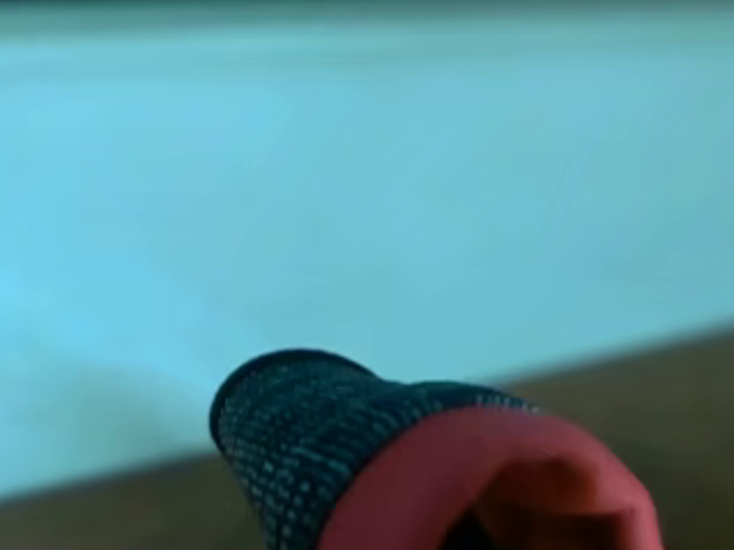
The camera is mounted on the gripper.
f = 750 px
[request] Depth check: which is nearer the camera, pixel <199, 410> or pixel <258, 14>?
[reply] Pixel <258, 14>.
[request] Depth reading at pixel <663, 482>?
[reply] 679 mm.
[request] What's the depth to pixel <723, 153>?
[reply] 703 mm.
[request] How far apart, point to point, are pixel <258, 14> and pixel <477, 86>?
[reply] 175 mm.
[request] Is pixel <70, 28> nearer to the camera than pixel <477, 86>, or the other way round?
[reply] Pixel <70, 28>.
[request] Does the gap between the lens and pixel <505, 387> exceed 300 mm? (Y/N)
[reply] Y.
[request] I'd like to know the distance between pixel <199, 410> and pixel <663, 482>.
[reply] 416 mm.
